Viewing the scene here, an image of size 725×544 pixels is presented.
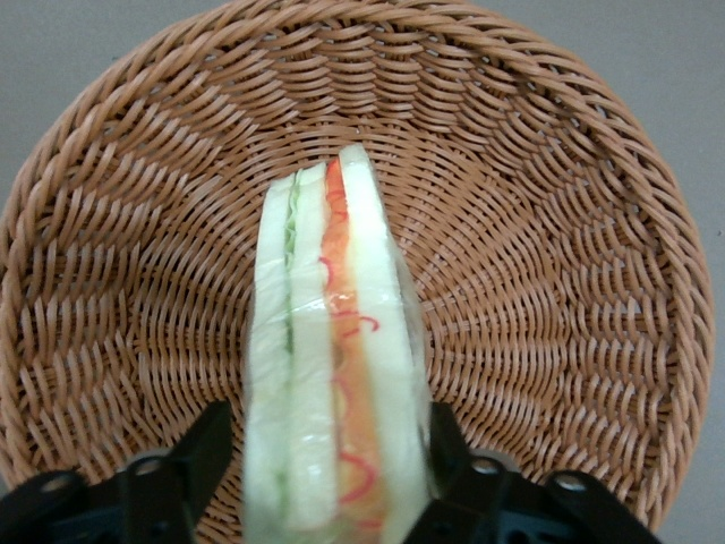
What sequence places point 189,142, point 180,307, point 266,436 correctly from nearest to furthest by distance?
1. point 266,436
2. point 189,142
3. point 180,307

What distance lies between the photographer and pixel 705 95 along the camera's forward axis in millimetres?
228

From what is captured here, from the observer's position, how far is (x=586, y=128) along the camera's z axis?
174 mm

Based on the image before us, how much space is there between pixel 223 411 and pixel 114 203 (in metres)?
0.107

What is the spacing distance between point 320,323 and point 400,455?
48mm

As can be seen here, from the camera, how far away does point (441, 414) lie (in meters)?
0.141

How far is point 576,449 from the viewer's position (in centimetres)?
21.1

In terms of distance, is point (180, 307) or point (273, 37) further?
point (180, 307)

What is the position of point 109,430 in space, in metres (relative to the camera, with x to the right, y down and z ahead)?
(-0.121, 0.072, 0.206)

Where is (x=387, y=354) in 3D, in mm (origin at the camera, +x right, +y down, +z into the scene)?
(7, 25, 144)

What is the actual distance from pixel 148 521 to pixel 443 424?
83 millimetres

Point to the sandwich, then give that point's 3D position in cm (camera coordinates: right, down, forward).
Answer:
(340, 363), at (-0.8, 2.7, 14.0)

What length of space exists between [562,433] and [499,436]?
31 mm

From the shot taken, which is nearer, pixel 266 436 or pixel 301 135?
pixel 266 436

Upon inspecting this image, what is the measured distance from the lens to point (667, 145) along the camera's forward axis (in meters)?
0.229

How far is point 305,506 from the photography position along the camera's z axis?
126mm

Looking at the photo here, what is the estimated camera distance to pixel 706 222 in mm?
234

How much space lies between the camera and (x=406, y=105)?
0.655ft
